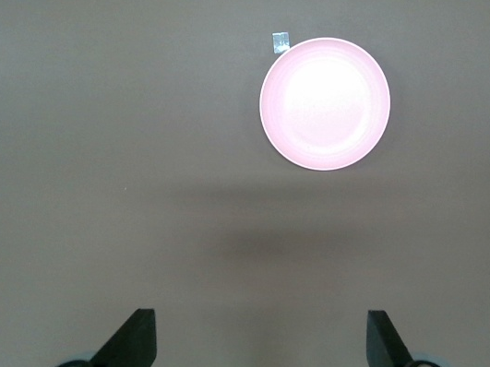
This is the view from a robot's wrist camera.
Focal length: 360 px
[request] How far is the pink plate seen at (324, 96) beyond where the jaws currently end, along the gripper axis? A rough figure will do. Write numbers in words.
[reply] Forty-one centimetres.
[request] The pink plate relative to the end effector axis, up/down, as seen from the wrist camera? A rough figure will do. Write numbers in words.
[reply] Sixteen centimetres up.
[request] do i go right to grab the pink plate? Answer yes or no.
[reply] Yes.
